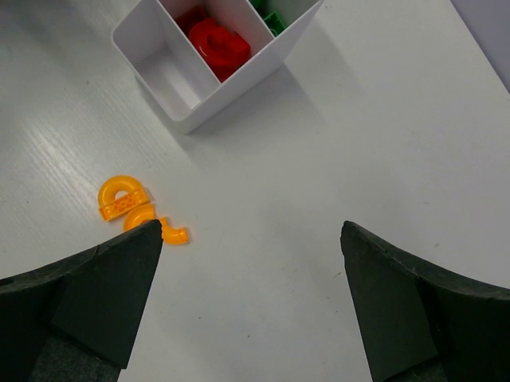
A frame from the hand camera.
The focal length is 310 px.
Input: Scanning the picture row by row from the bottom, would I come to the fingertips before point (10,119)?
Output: yes
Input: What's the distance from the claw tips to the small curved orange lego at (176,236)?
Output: 20.0 cm
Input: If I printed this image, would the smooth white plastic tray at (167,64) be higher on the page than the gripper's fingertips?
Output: yes
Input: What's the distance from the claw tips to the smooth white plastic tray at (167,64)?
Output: 25.6 cm
